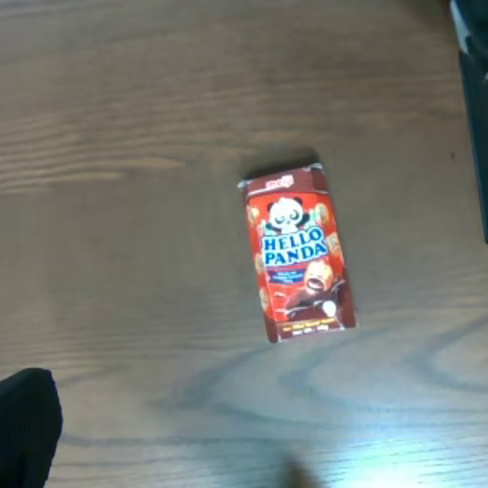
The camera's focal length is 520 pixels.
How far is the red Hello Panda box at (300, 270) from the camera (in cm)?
44.4
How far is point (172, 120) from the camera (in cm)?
52.2
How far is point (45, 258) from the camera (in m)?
0.51
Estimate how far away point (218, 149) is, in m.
0.51
